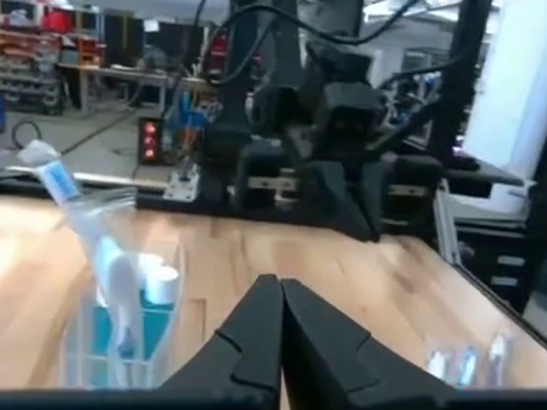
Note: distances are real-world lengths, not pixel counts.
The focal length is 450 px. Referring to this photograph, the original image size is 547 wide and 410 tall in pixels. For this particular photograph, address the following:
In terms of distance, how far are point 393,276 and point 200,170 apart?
0.348 m

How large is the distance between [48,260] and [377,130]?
393mm

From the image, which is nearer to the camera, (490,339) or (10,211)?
(490,339)

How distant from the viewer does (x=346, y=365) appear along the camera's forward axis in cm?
6.5

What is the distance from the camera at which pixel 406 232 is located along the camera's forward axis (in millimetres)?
804

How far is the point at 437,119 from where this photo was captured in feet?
2.483

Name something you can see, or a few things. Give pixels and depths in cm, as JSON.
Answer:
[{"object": "holder", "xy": [122, 319], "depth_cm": 22.8}]

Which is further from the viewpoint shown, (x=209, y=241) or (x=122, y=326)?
(x=209, y=241)

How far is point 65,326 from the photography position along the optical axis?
0.396 m

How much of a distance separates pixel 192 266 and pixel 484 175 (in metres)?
0.833

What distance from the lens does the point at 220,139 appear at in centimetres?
70.5

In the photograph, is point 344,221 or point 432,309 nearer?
point 344,221

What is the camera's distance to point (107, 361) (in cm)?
25.3

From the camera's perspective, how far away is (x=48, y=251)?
0.536 m

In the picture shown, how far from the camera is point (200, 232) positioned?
0.671 meters

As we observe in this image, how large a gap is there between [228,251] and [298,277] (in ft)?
0.355

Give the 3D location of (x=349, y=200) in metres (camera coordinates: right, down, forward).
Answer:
(0.062, -0.003, 0.383)

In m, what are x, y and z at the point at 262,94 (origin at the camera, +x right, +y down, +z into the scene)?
(-0.014, -0.127, 0.526)
